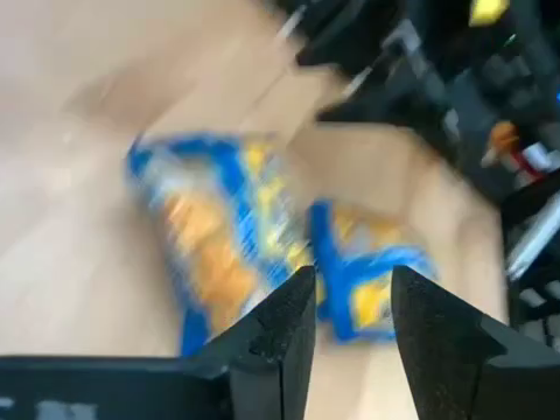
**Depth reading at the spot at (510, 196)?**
Its depth is about 543 millimetres.

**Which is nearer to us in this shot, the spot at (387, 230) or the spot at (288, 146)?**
It's the spot at (387, 230).

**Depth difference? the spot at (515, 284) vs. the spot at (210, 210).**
Around 247 millimetres, I think.

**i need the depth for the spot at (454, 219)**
I'd say 474 millimetres.

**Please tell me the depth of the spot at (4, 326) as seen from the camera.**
The spot at (4, 326) sits about 189 millimetres away.

